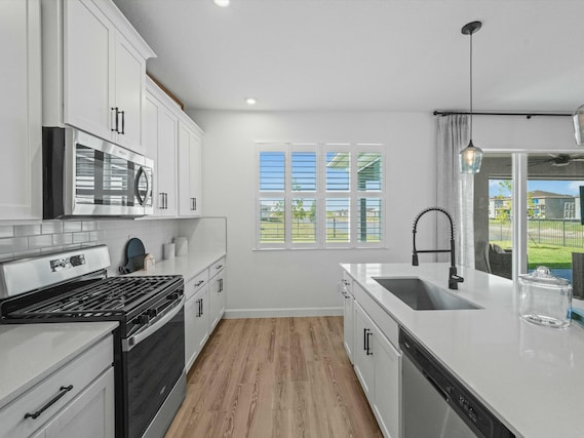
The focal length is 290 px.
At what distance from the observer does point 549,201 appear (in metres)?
4.16

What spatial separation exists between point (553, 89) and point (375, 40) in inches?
99.5

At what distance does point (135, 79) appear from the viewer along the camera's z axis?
200 cm

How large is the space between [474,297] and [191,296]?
6.70 ft

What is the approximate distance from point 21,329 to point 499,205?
4996 mm

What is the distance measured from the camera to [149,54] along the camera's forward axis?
7.08 ft

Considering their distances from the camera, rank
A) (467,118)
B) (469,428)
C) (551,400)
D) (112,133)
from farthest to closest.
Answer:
(467,118) > (112,133) > (469,428) > (551,400)

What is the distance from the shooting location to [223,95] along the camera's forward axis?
11.3ft

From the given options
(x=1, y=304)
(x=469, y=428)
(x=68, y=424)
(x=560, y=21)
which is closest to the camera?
(x=469, y=428)

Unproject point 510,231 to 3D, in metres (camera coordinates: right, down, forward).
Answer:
(3.09, 0.17, 4.10)

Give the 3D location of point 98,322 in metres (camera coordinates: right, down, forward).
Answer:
(-0.87, 0.46, 1.33)

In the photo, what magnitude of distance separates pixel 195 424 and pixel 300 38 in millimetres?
2879

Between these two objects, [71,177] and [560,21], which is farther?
[560,21]

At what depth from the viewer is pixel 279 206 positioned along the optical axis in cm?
394

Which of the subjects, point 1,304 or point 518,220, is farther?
point 518,220

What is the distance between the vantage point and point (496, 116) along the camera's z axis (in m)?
4.02

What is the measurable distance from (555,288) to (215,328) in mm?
3164

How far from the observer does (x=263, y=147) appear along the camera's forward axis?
391cm

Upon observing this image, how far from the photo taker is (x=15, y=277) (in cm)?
140

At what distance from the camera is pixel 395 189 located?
3984 millimetres

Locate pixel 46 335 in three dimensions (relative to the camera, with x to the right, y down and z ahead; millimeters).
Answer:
(-983, 469, 1197)

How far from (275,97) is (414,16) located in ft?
5.84

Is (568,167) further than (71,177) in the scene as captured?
Yes
